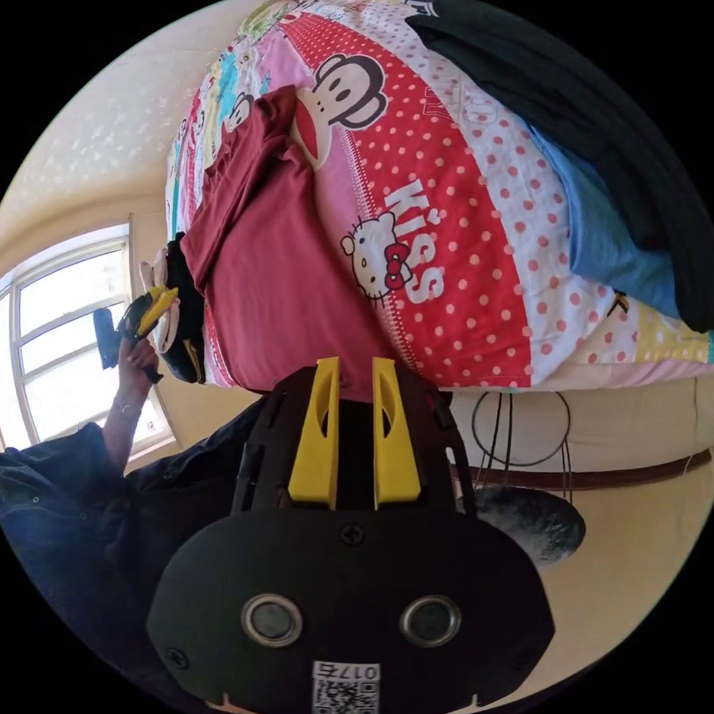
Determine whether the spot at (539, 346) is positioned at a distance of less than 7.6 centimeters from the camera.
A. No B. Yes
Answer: A. No
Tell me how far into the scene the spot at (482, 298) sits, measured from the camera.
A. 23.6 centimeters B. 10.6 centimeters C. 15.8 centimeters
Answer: C. 15.8 centimeters
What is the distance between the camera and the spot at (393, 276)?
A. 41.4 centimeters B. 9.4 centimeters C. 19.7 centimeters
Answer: C. 19.7 centimeters
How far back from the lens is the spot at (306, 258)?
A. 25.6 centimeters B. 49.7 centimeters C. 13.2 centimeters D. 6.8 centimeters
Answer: A. 25.6 centimeters
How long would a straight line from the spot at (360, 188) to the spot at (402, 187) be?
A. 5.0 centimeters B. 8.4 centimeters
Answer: A. 5.0 centimeters
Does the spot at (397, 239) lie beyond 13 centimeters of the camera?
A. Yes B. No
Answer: A. Yes
